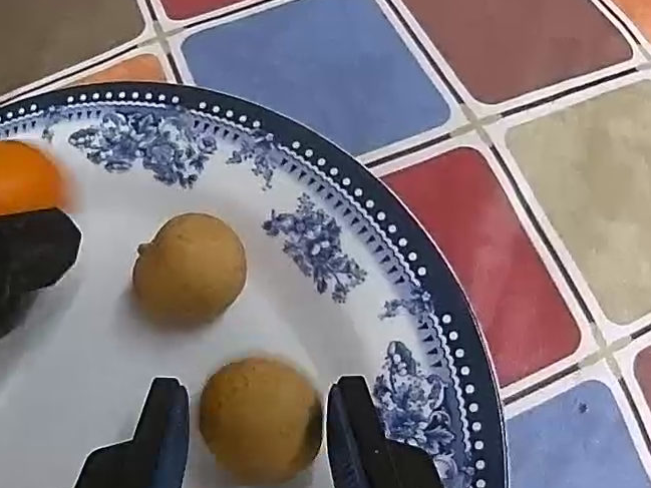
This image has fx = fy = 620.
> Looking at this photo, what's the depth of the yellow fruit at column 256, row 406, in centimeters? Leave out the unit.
10.9
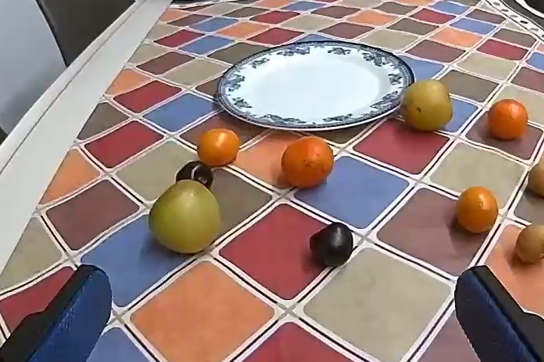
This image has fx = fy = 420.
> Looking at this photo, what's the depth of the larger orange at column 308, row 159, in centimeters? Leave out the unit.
30.9
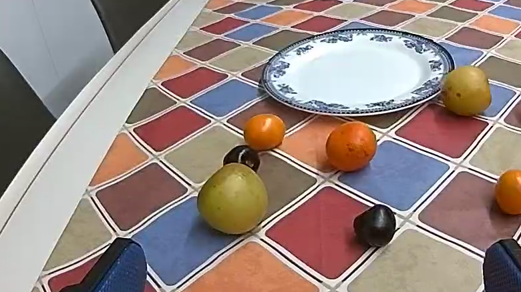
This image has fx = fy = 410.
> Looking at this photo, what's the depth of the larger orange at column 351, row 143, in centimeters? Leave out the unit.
31.3
